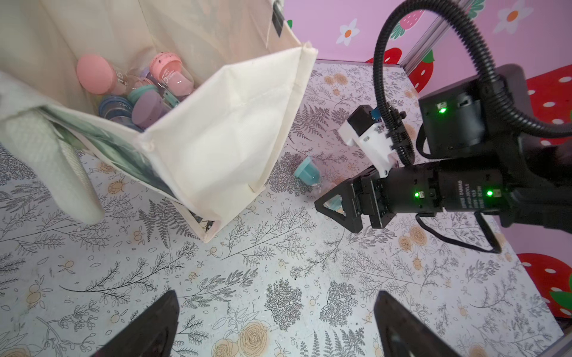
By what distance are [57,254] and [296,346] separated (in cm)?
33.6

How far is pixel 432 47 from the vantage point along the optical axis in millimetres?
589

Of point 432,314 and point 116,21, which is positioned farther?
point 432,314

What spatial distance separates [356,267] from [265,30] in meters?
0.341

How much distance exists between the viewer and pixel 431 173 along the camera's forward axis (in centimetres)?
19.8

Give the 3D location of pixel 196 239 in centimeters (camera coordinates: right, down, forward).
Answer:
(-12.4, 7.8, 30.1)

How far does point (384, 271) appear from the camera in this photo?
35.0cm

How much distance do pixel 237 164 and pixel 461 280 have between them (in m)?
0.473

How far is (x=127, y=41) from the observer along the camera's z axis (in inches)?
11.16

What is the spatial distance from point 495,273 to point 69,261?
0.731 metres

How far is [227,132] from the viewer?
143 millimetres

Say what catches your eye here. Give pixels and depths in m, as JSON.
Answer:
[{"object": "canvas bag", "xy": [217, 139], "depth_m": 0.139}, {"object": "table", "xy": [278, 263], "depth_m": 0.315}]

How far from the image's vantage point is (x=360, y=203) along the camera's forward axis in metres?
0.246

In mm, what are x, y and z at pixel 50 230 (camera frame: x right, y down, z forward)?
(-304, 57, 265)

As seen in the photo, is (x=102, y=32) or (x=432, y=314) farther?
(x=432, y=314)

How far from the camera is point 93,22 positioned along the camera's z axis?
241 mm

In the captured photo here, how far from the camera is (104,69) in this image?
0.812ft

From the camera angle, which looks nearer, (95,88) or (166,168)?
(166,168)
